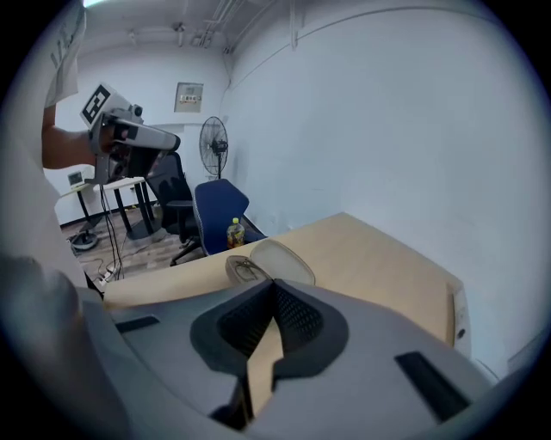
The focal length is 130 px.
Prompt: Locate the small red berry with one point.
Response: I don't see any small red berry in this image.

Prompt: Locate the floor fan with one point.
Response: (x=213, y=146)

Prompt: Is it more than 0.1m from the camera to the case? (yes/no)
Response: Yes.

